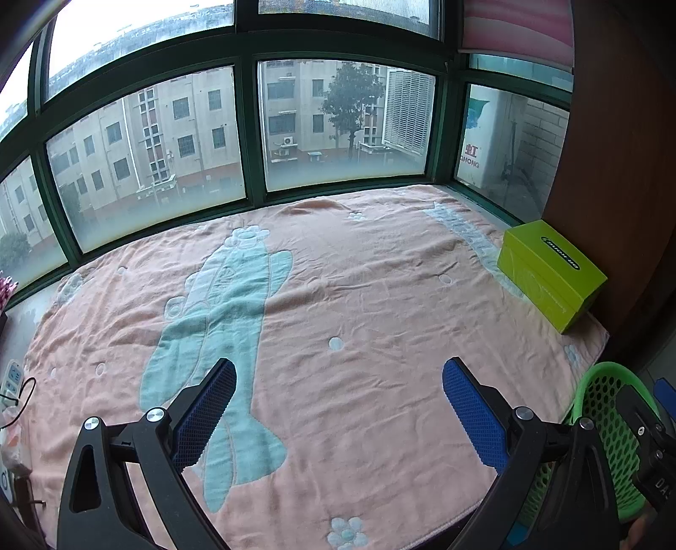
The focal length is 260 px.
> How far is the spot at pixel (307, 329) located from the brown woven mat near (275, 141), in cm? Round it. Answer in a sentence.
I don't see a brown woven mat.
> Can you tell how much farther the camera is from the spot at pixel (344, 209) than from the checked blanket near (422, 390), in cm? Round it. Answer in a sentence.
I can't tell, because I don't see any checked blanket.
> The peach blanket near (359, 339) is how far from the camera, in cm? Round it. Answer in a sentence.
The peach blanket near (359, 339) has a depth from the camera of 34 centimeters.
